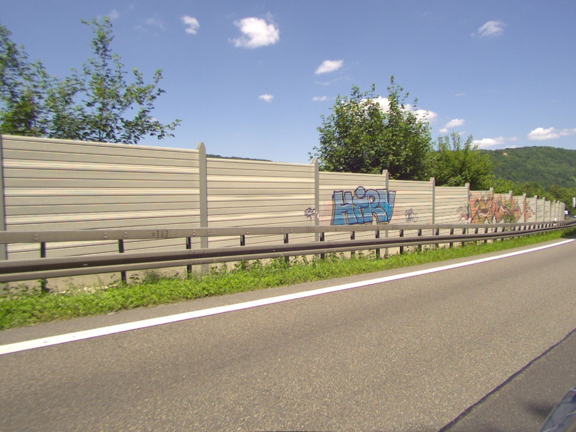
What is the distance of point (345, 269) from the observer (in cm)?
932

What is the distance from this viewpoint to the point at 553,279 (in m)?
8.24

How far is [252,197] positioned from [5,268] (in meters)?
5.77

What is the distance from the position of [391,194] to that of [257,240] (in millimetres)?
6739

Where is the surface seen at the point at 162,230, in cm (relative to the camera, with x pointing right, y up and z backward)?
(-246, -28, -705)

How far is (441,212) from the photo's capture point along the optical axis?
17.3m

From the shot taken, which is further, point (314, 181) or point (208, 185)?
point (314, 181)

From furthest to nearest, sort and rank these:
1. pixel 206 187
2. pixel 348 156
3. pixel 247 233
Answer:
pixel 348 156, pixel 206 187, pixel 247 233

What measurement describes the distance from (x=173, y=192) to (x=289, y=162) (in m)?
3.75

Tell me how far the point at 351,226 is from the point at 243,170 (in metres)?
3.56

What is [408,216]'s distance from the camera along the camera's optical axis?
15.3m

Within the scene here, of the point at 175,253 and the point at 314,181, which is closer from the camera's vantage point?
the point at 175,253

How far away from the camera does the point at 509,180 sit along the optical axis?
3575cm

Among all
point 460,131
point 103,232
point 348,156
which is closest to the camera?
point 103,232

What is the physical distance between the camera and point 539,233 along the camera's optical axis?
80.6 ft

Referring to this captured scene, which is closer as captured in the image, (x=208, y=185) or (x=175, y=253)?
(x=175, y=253)

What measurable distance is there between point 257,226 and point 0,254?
5.67 m

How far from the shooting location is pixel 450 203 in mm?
17973

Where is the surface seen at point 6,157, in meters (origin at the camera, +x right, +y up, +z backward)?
(-5.12, 1.03, -6.58)

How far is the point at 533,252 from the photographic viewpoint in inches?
580

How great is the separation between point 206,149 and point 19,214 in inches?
160

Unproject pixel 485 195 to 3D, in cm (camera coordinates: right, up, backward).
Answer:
(1168, 117, -2094)

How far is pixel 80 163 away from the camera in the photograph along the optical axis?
7.36m
